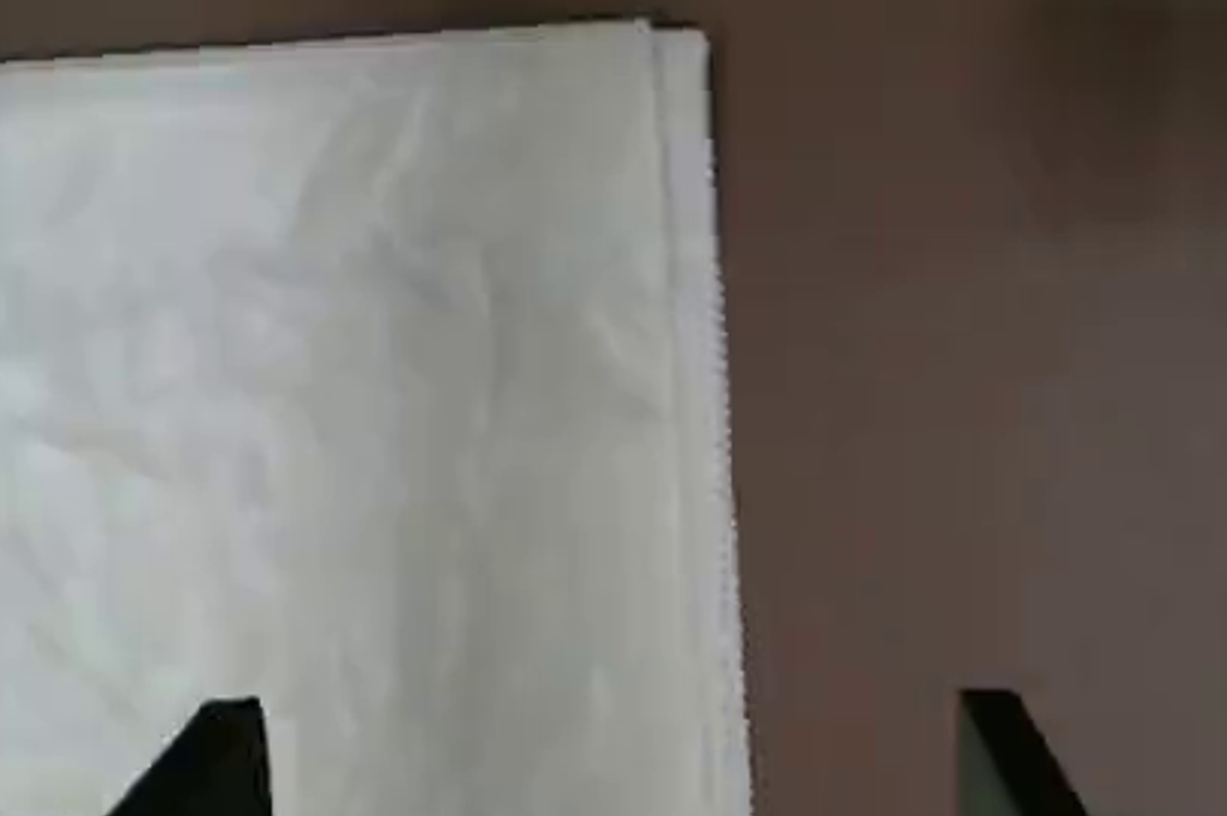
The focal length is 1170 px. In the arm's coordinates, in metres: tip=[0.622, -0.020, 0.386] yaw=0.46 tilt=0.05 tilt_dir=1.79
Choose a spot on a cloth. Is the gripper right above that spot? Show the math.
Cloth: at (161, 382)
Where the gripper would land: (661, 353)
Error right in the picture: about -0.225 m
Error up in the picture: about -0.011 m
Picture right, in the arm's axes = (cos(yaw), sin(yaw)) = (cos(0.46), sin(0.46)) = (0.896, 0.444)
Picture up, in the arm's axes = (-sin(yaw), cos(yaw)) = (-0.444, 0.896)
Move = error right * picture right + error up * picture up = -0.225 * (0.896, 0.444) + (-0.011) * (-0.444, 0.896) = (-0.197, -0.110) m
Goal = tip + move = (0.622, -0.020) + (-0.197, -0.110) = (0.425, -0.130) m
Distance to move = sqrt((-0.197)^2 + (-0.110)^2) = 0.226 m
Lined up (within 0.02 m)? 0.226 >= 0.02, so no
